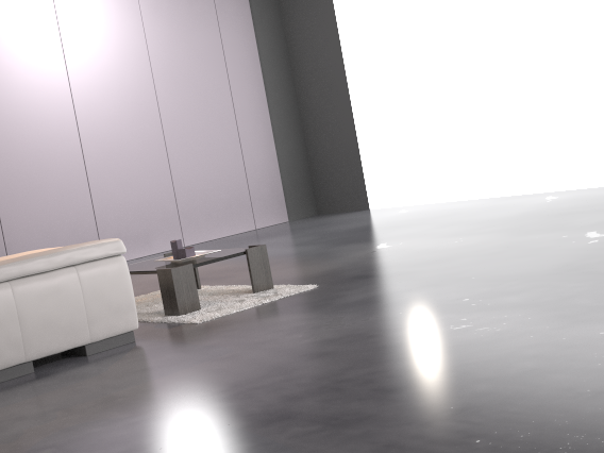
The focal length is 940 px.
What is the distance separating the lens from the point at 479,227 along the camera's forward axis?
7.11 m

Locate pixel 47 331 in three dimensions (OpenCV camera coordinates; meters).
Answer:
(-1.20, 0.49, 4.35)

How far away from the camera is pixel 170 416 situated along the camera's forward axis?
3.15 meters

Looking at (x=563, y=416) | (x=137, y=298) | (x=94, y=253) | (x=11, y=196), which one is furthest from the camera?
(x=11, y=196)

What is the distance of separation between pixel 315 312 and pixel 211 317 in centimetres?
63

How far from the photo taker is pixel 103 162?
9.38m

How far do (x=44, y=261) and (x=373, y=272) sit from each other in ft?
6.94

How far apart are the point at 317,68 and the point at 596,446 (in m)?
8.88

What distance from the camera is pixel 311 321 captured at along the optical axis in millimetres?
4451

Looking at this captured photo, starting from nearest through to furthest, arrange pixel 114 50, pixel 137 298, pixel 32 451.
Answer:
pixel 32 451
pixel 137 298
pixel 114 50

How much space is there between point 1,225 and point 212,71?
3.04 meters

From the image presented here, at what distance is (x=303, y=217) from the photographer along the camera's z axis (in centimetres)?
1115

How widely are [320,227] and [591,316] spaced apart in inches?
235

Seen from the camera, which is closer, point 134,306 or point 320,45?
point 134,306

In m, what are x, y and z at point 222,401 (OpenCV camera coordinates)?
(-0.27, 0.60, 3.24)

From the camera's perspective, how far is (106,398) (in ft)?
11.7

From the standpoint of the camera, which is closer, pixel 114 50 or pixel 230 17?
pixel 114 50

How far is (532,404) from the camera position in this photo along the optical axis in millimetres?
2667

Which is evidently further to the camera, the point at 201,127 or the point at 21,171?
the point at 201,127

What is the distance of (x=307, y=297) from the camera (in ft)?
17.0

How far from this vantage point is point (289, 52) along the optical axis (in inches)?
438

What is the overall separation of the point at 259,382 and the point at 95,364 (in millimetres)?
1177

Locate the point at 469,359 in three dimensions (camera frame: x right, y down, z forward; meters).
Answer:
(0.56, 0.45, 3.26)
